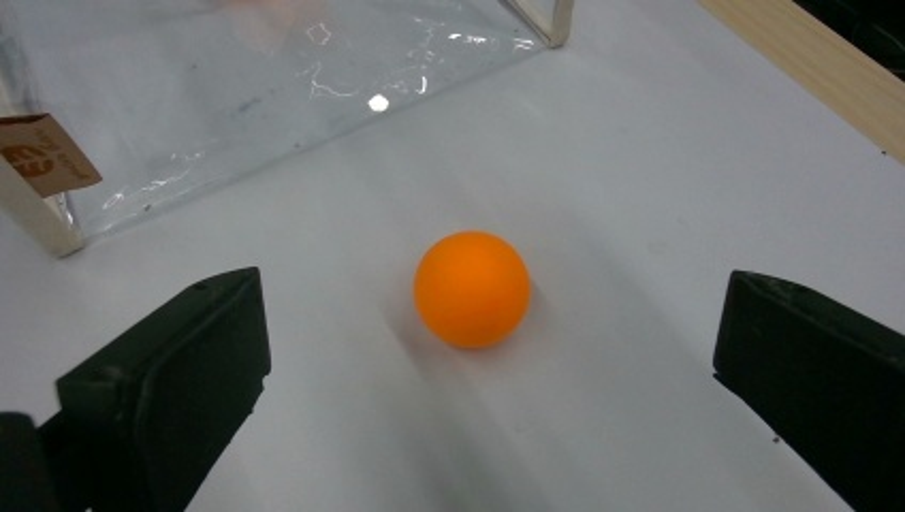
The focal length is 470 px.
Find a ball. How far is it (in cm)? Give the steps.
Location: (470, 289)
Opposite edges: (413, 290), (530, 290)
Size in pixels = 530 − 413 = 117 px
True size ≈ 3.9 cm
Depth = focal length × true size / size in pixels = 470 × 3.9 / 117 = 15.7 cm
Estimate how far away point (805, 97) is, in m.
0.24
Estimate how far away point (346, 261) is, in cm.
18.2
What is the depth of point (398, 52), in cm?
23.5
